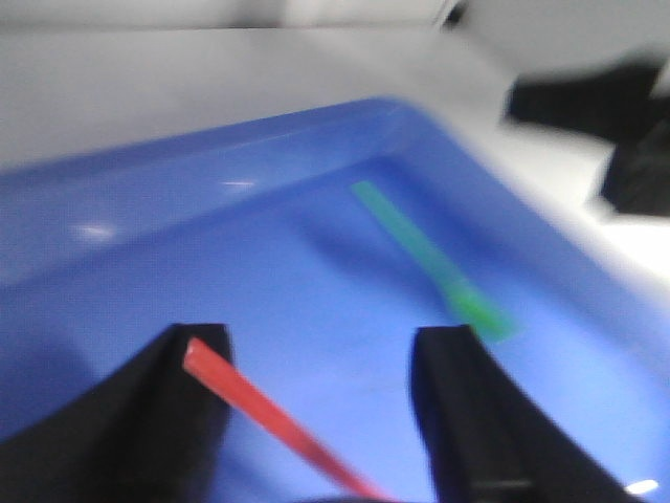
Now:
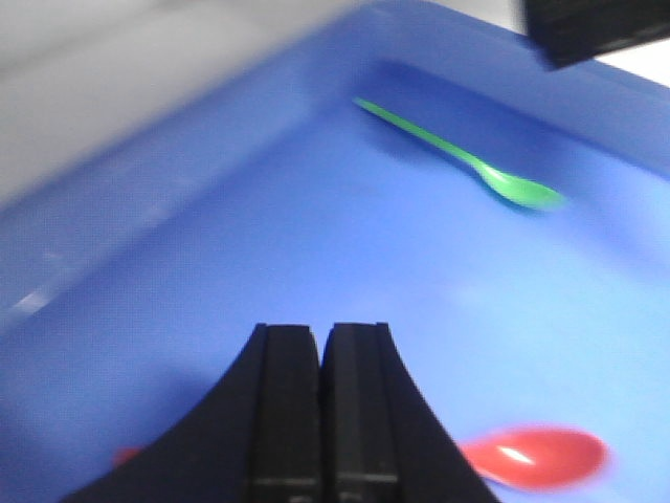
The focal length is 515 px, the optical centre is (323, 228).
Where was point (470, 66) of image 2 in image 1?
[457, 185]
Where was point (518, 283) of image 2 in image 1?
hidden
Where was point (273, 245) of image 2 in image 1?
[241, 301]
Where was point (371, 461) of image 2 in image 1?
on the gripper
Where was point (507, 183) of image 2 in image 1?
[466, 305]
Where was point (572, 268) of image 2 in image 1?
hidden
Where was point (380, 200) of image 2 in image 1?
[351, 286]
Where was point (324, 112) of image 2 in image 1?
[317, 183]
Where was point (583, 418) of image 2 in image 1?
out of view
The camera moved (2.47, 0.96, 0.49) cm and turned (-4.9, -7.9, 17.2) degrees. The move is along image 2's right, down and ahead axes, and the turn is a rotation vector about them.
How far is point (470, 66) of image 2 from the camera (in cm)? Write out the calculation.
Same point in image 1: (457, 185)
Lens distortion: small
Without the rotation = (457, 185) rotated by (4.9, 7.9, -17.2) degrees = (511, 87)
Disparity in x = 511 - 470 = 41 px
Pixels from centre = 511 - 323 = 188 px
Depth = (focal length * move right - pixels from centre * move ahead) / disparity = (515 * 2.47 - 188 * 0.49) / 41 = (1272.05 - 92.12) / 41 = 1179.93 / 41 = 28.8 cm
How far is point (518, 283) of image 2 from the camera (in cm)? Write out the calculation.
Same point in image 1: hidden, so can't triangulate
Estimated depth ≈ 20.8 cm
